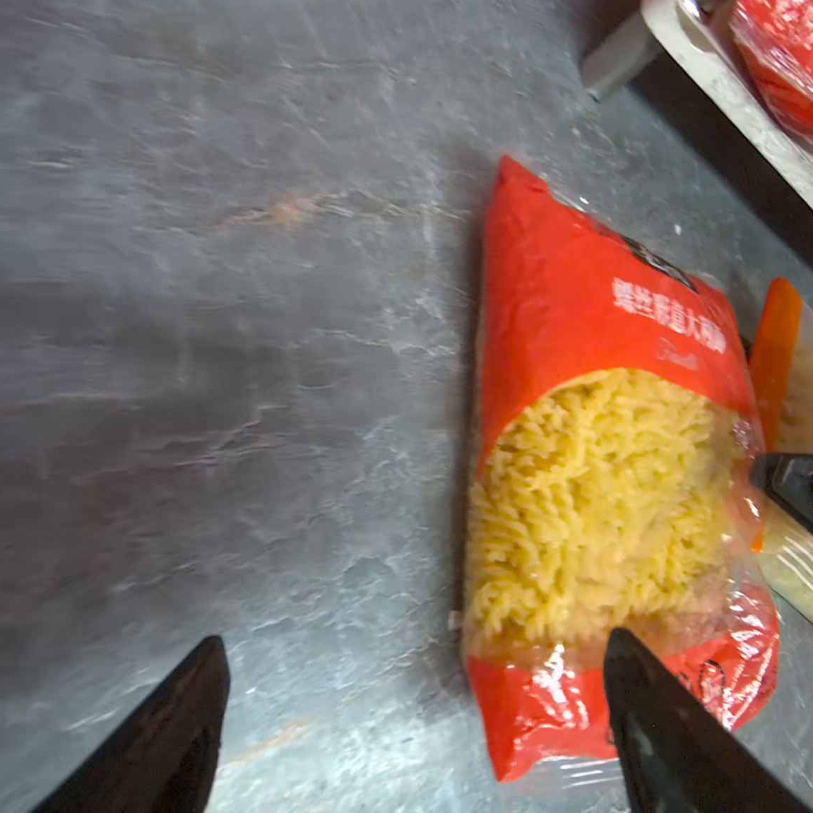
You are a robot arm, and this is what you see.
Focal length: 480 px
### A card covers exactly one half of the image, right or left. Which half must it be if the red spaghetti bag near (612,499) is hidden?
right

### In which direction, left or right, would the red spaghetti bag near (612,499) travel across the frame if it were taken away from the middle?
right

